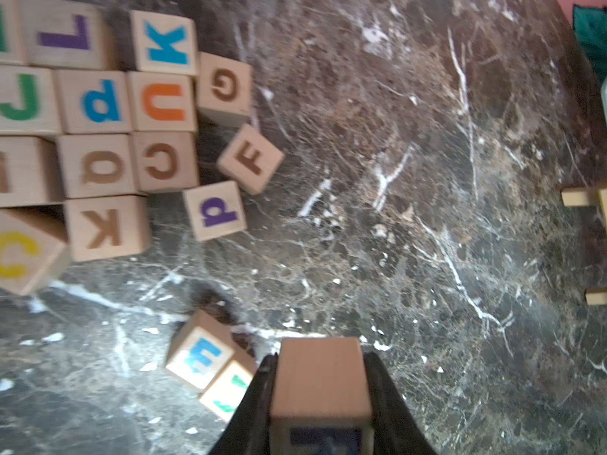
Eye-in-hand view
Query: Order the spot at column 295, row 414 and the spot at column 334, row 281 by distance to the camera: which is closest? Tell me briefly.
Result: The spot at column 295, row 414, I think.
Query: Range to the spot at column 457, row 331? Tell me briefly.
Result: The spot at column 457, row 331 sits about 0.274 m away.
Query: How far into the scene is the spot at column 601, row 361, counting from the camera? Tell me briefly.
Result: The camera is 0.394 m from the spot at column 601, row 361.
